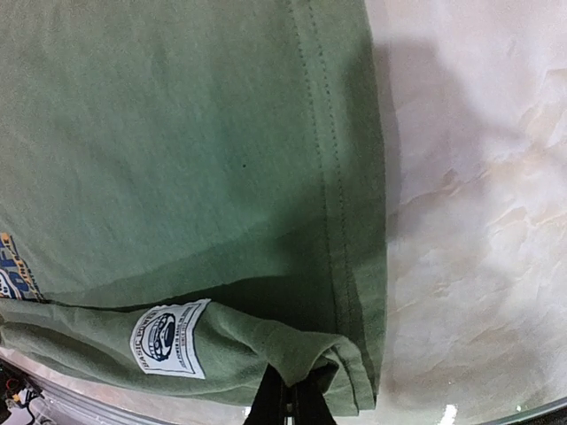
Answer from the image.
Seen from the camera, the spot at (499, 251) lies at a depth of 0.105 m.
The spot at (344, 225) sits 0.110 m from the camera.
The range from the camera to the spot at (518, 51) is 0.072 m.
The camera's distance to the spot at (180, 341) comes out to 0.130 m.
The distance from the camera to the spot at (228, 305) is 0.139 m.
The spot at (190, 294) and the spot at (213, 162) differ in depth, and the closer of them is the spot at (213, 162).
